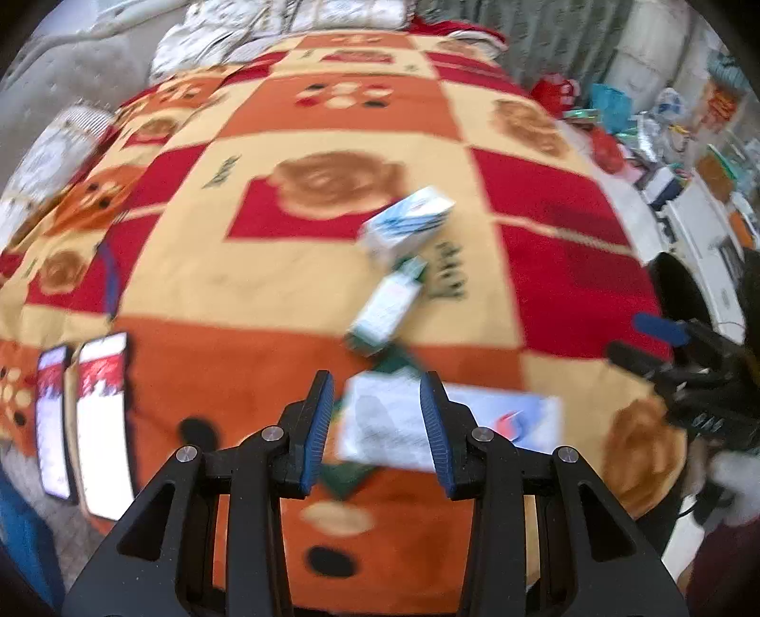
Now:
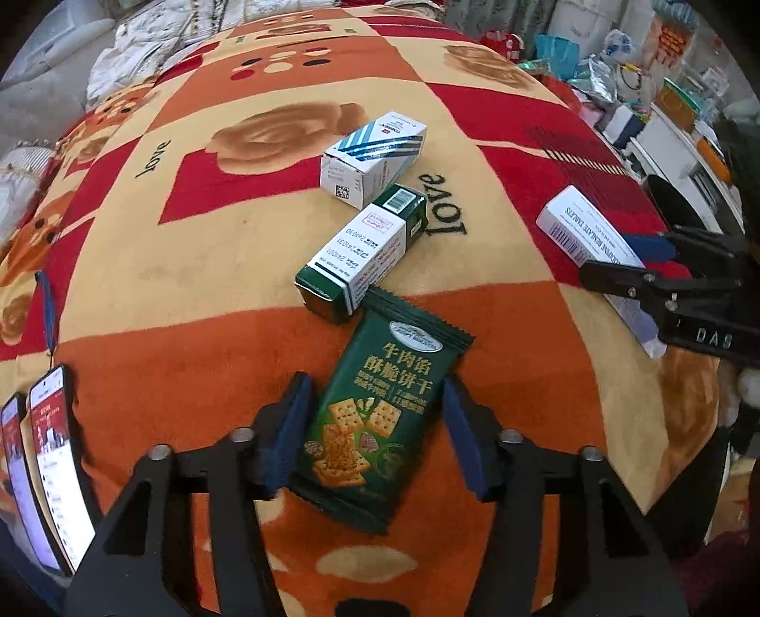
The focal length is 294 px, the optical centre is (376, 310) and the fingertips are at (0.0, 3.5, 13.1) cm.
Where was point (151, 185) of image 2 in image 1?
[218, 201]
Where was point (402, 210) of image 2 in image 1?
[418, 276]
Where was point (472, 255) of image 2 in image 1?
[461, 320]
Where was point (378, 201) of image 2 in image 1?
[402, 268]
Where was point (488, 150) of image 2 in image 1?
[503, 226]
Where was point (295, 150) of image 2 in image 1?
[344, 201]
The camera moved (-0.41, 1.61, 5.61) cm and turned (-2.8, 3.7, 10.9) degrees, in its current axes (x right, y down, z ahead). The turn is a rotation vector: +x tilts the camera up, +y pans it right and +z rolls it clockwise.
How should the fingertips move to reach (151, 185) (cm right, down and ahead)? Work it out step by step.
In image 1: (218, 201)
Lens distortion: too large to triangulate
Depth: about 17.6 cm
Right of the camera: about -18.9 cm
Down from the camera: about -10.5 cm
Offset = (right, down, depth) - fingertips = (-18.9, -10.5, 17.6) - (0.0, 3.5, 13.1) = (-18.9, -14.0, 4.5) cm
Between the fingers? no
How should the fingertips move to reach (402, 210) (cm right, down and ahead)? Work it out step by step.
In image 1: (418, 276)
Lens distortion: too large to triangulate
Depth: about 13.2 cm
Right of the camera: about 1.2 cm
Down from the camera: about -4.7 cm
Offset = (right, down, depth) - fingertips = (1.2, -4.7, 13.2) - (0.0, 3.5, 13.1) = (1.2, -8.2, 0.1) cm
Between the fingers? no
